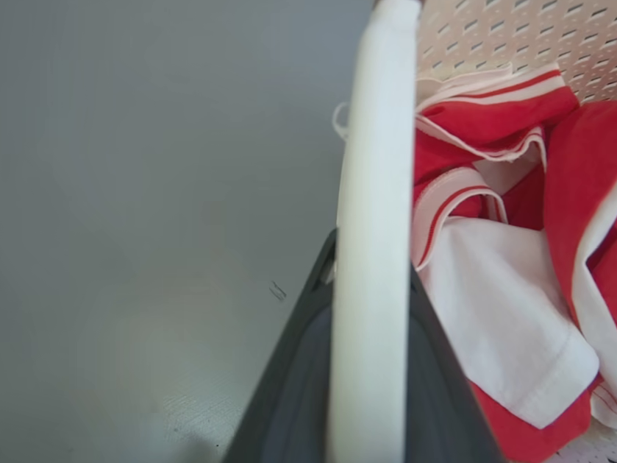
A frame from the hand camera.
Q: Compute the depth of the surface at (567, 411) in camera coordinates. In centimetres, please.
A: 13.9 cm
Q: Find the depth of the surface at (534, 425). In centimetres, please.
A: 14.2 cm
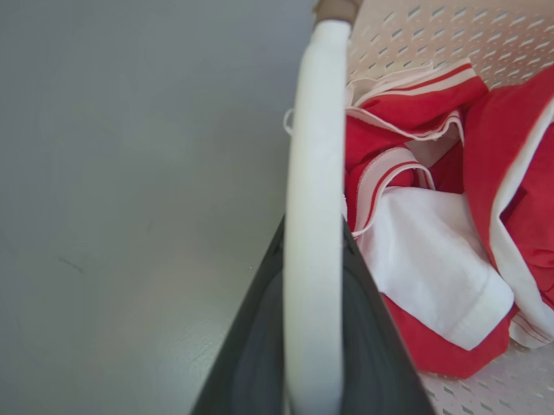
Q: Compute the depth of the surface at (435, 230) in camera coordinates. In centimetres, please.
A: 13.9 cm
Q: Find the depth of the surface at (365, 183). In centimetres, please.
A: 14.5 cm
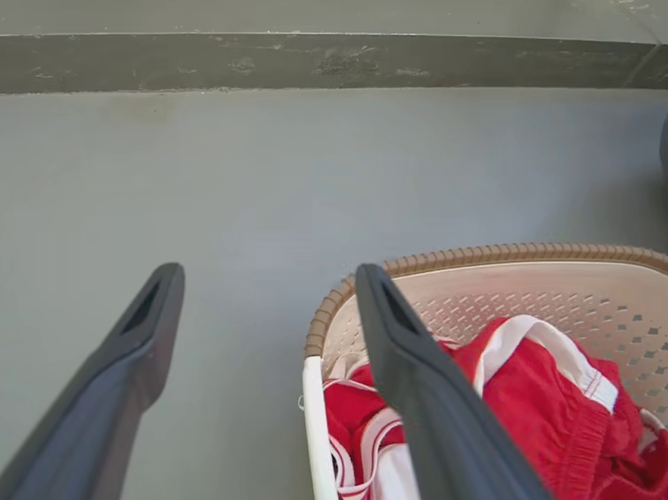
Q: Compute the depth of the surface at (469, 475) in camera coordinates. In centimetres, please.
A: 6.5 cm
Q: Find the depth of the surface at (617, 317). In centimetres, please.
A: 33.7 cm
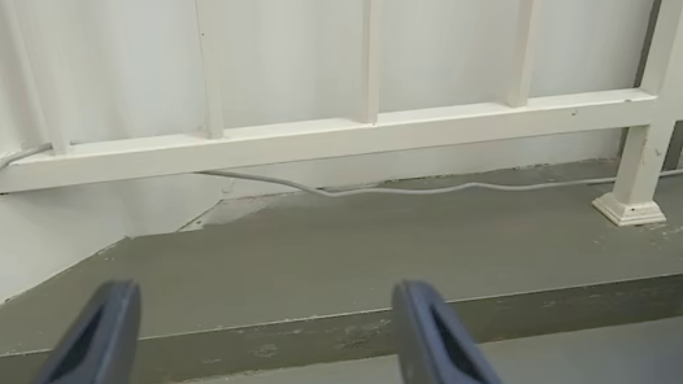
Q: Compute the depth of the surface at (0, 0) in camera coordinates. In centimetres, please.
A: 68.6 cm
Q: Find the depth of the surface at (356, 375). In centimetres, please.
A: 78.1 cm
